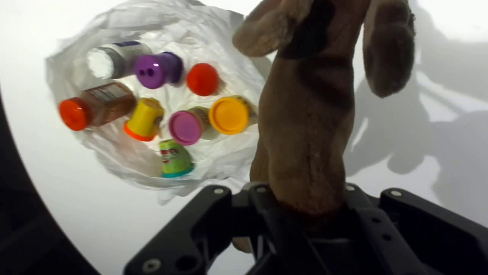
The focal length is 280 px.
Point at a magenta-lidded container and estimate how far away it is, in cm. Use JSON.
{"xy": [188, 124], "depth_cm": 39.2}
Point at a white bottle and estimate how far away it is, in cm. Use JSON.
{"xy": [111, 58], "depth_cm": 35.1}
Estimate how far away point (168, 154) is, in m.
0.442
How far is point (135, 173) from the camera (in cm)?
44.9
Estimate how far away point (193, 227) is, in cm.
10.0
